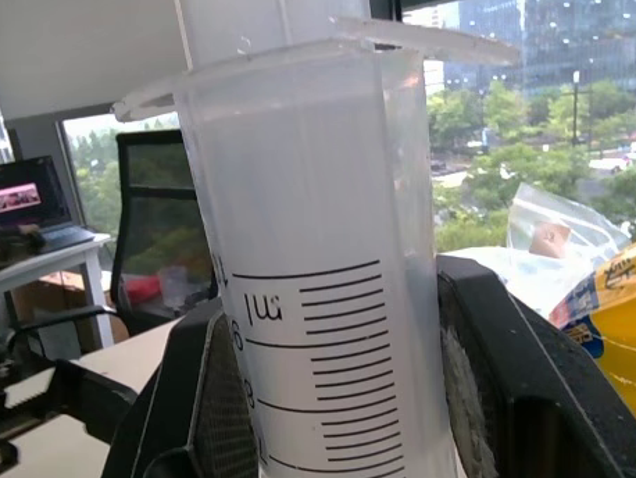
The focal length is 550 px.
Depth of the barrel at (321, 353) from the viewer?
Roughly 79 millimetres
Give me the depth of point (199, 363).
Roughly 77 millimetres
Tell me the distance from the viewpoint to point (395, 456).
Roughly 86 millimetres
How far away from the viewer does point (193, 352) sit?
Roughly 80 millimetres
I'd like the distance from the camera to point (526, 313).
Roughly 79 millimetres
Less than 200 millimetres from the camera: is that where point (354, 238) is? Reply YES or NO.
YES
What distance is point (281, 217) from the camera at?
Roughly 76 millimetres
